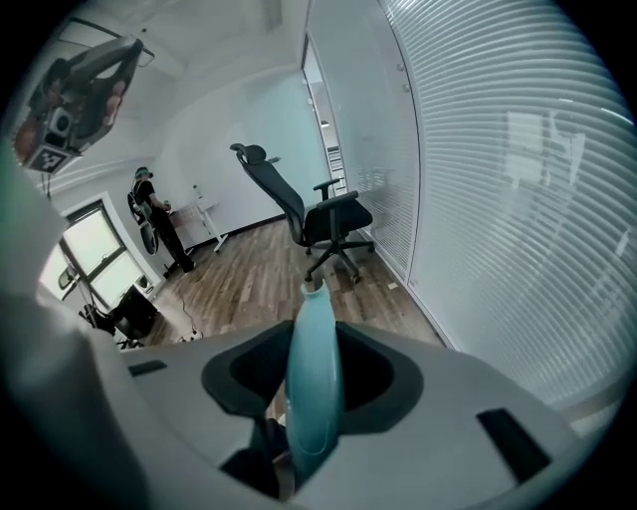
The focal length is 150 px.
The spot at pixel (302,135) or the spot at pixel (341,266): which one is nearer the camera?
the spot at pixel (341,266)
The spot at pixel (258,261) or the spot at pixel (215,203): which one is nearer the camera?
the spot at pixel (258,261)
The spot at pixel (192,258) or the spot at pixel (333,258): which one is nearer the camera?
the spot at pixel (333,258)
